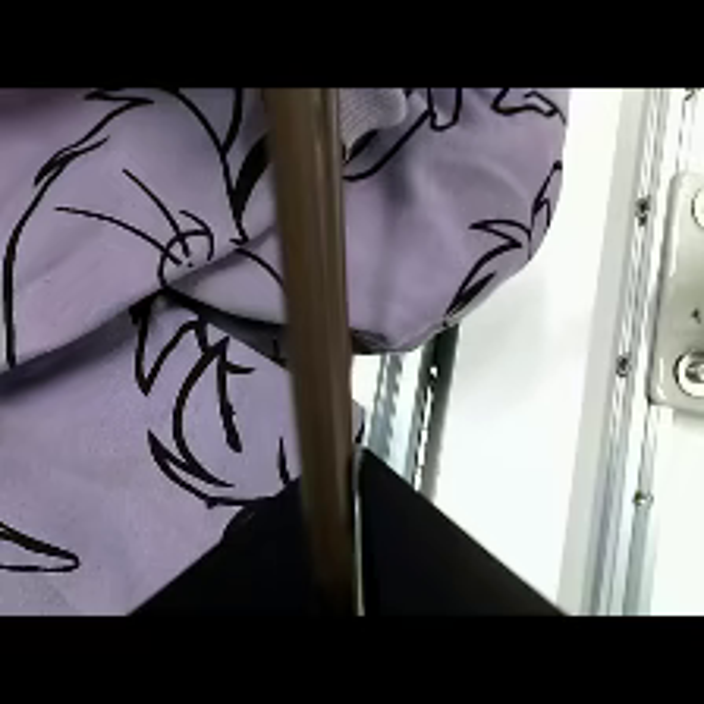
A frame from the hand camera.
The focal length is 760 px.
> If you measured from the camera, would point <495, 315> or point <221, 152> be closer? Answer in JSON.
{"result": "point <221, 152>"}
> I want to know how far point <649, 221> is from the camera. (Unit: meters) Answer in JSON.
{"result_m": 0.320}
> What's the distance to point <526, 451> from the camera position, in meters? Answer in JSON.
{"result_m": 0.310}
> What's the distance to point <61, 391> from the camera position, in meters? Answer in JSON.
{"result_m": 0.214}
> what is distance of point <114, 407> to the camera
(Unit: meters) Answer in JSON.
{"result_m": 0.213}
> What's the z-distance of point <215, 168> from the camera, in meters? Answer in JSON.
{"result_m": 0.196}
